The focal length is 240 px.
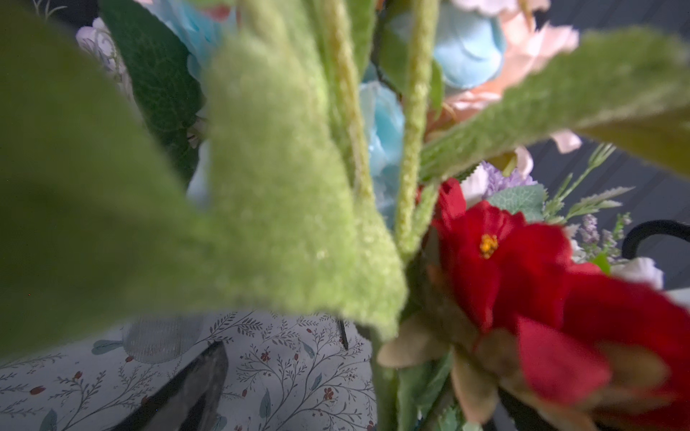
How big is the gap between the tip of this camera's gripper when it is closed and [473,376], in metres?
0.045

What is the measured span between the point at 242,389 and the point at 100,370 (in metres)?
0.157

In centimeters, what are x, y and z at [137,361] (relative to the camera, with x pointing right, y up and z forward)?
(-25.6, -16.7, 29.6)

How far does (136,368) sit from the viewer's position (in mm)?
290

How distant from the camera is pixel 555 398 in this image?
0.194 feet

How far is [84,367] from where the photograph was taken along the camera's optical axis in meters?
0.273

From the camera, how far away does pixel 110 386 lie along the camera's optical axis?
0.884 feet

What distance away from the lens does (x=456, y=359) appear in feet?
0.240

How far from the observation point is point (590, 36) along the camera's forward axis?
52 millimetres

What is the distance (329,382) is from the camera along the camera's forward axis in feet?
1.213

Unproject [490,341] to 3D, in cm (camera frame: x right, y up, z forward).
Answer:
(4.3, -3.5, 7.2)

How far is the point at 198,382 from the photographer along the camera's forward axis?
77 mm

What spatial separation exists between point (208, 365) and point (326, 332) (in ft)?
1.259

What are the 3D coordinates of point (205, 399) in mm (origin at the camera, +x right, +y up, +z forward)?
(-48, -58, 82)

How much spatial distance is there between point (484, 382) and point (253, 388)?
347mm

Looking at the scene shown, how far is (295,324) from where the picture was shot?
42.3cm

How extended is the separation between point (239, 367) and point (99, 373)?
14.9 cm

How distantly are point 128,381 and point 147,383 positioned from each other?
1.8 centimetres
